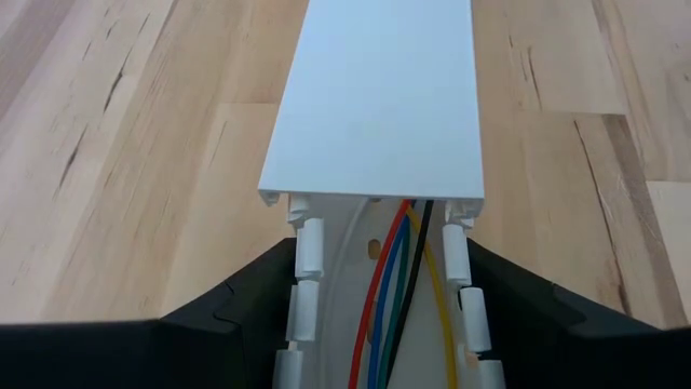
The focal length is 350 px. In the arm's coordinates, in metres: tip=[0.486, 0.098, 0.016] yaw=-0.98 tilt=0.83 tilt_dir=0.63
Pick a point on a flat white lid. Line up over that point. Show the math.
Flat white lid: pixel (377, 97)
Where the gripper would land: (380, 262)
Error right in the image ≈ 0.000 m
Error up in the image ≈ 0.032 m
Image right, in the arm's axes = (cos(yaw), sin(yaw)) = (cos(-0.98), sin(-0.98)) = (0.557, -0.830)
Image up, in the arm's axes = (-sin(yaw), cos(yaw)) = (0.830, 0.557)
Move = error right × image right + error up × image up = 0.000 × (0.557, -0.830) + 0.032 × (0.830, 0.557) = (0.027, 0.018) m
Goal = tip + move = (0.486, 0.098) + (0.027, 0.018) = (0.513, 0.116) m
Distance to move = √(0.027² + 0.018²) = 0.032 m
Lined up before moving (within 0.02 m)? 0.032 ≥ 0.02, so no
